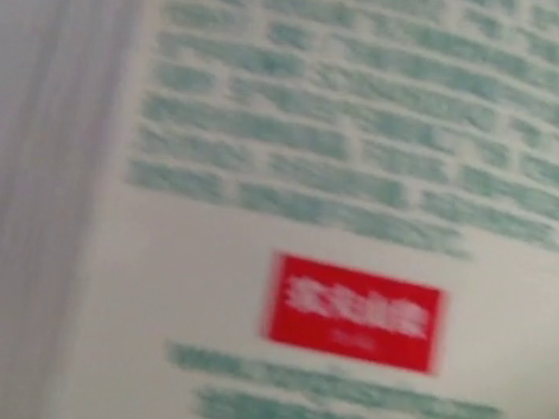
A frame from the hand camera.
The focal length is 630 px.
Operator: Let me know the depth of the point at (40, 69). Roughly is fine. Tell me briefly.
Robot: The depth is 11 cm.
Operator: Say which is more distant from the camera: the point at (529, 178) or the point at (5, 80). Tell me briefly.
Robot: The point at (5, 80) is farther.
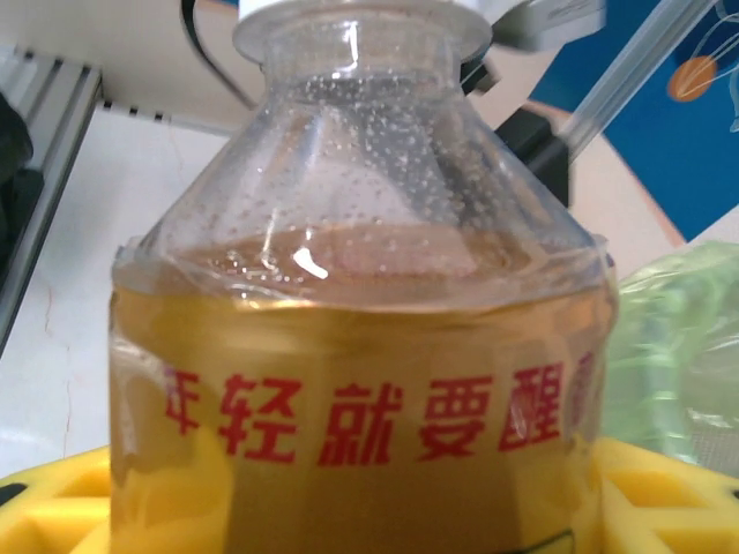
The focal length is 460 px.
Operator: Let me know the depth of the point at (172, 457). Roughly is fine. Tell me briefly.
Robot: The depth is 5 cm.
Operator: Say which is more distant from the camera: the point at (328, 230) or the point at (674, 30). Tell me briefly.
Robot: The point at (674, 30) is farther.
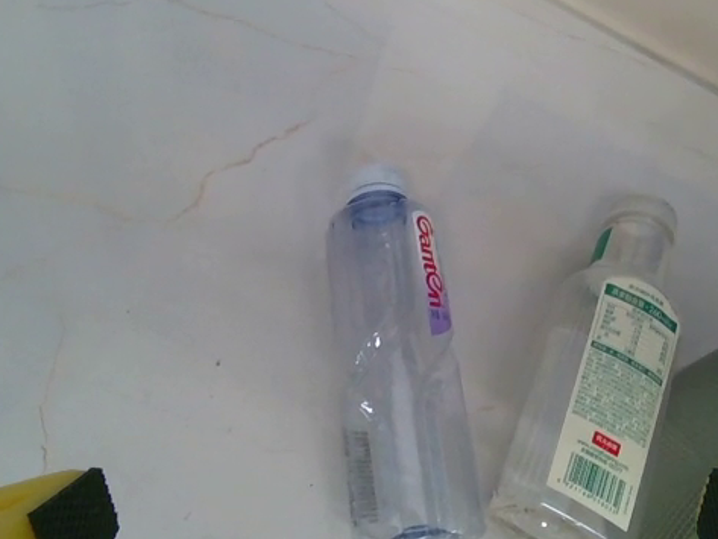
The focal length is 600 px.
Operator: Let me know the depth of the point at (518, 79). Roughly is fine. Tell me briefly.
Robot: The depth is 41 cm.
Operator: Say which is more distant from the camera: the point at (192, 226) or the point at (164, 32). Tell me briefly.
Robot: The point at (164, 32) is farther.
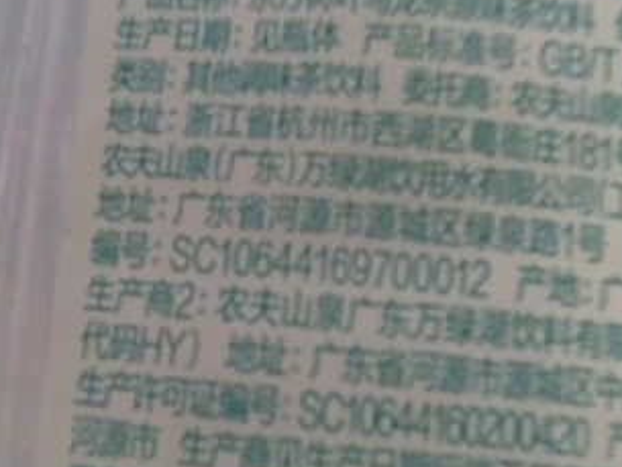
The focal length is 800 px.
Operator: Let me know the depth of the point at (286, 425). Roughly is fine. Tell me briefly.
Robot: The depth is 5 cm.
